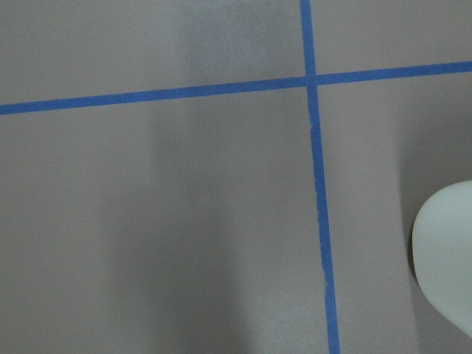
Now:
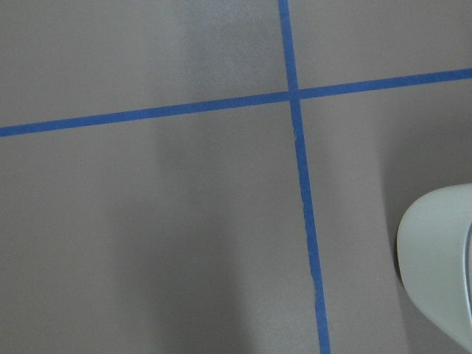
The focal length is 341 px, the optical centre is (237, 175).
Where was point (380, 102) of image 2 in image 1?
[400, 91]
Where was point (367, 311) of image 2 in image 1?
[378, 306]
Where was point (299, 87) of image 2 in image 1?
[317, 72]
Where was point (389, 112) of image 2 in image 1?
[409, 102]
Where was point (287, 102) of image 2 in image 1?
[304, 87]
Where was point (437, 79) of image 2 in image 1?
[460, 69]
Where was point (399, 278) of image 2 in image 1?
[412, 272]
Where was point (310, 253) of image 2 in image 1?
[322, 245]
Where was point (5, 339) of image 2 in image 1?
out of view
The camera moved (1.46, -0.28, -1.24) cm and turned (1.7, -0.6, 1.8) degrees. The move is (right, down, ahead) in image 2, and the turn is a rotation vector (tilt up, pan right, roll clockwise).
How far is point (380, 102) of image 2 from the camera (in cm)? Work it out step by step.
Match in image 1: (400, 91)
Lens distortion: small
With the camera's turn undone = (400, 91) rotated by (-1.7, 0.6, -1.8) degrees = (401, 96)
Parallax in x = 401 - 380 = 21 px
Pixels from centre = 401 - 237 = 164 px
Depth = (focal length * move right - pixels from centre * move ahead) / parallax = (341 * 1.46 - 164 * (-1.24)) / 21 = (497.86 - (-203.36)) / 21 = 701.22 / 21 = 33.4 cm
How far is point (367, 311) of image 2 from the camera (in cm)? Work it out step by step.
Match in image 1: (378, 306)
Lens distortion: small
With the camera's turn undone = (378, 306) rotated by (-1.7, 0.6, -1.8) degrees = (388, 314)
Parallax in x = 388 - 367 = 21 px
Pixels from centre = 388 - 237 = 151 px
Depth = (focal length * move right - pixels from centre * move ahead) / parallax = (341 * 1.46 - 151 * (-1.24)) / 21 = (497.86 - (-187.24)) / 21 = 685.1 / 21 = 32.6 cm
